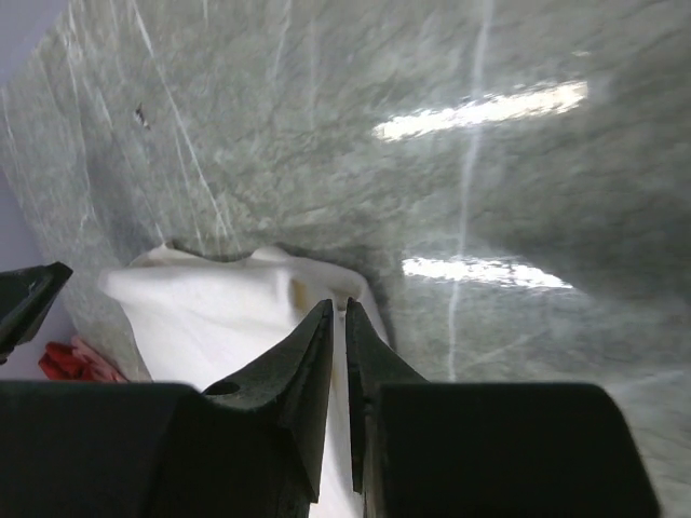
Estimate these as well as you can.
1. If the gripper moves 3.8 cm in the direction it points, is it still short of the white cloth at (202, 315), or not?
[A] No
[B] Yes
B
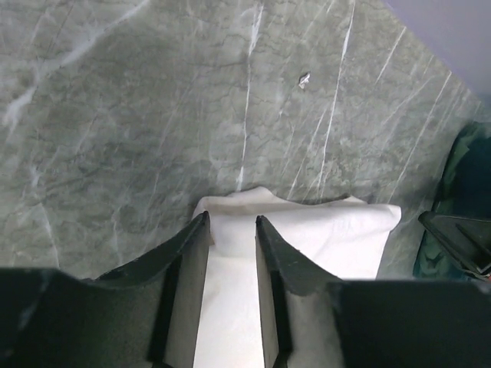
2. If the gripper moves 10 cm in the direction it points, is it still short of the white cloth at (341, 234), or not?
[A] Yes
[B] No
B
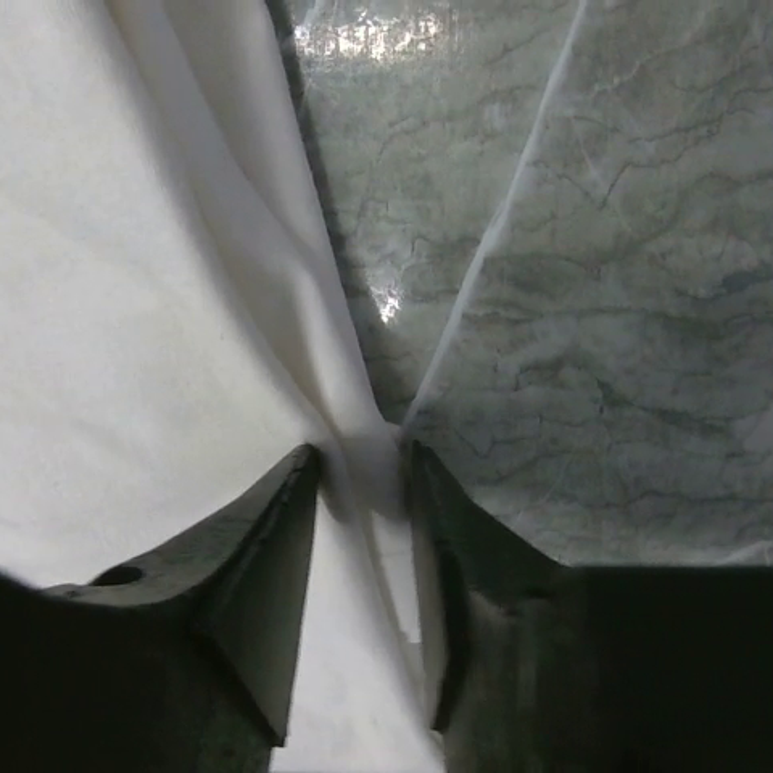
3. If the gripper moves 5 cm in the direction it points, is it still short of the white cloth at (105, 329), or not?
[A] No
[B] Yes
A
